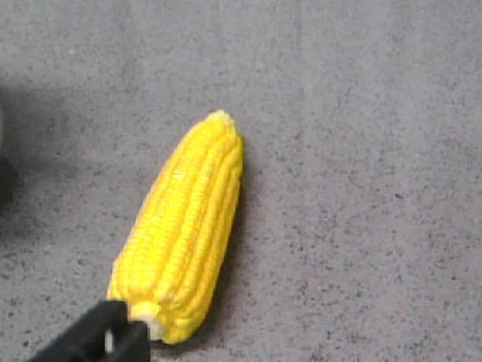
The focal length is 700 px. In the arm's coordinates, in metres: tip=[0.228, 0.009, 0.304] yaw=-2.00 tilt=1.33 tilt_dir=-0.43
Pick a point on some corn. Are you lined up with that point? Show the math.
Corn: at (169, 261)
Where the gripper would land if lowered straight down: below the image
Gap right in the image ≈ -0.082 m
Gap up in the image ≈ 0.168 m
Image right, in the arm's axes = (cos(yaw), sin(yaw)) = (cos(-2.00), sin(-2.00)) = (-0.416, -0.909)
Image up, in the arm's axes = (-sin(yaw), cos(yaw)) = (0.909, -0.416)
Move = gap right × image right + gap up × image up = -0.082 × (-0.416, -0.909) + 0.168 × (0.909, -0.416) = (0.187, 0.005) m
Goal = tip + move = (0.228, 0.009) + (0.187, 0.005) = (0.415, 0.014) m
Length of the move = √(0.187² + 0.005²) = 0.187 m
Lined up (within 0.02 m)? 0.187 ≥ 0.02, so no
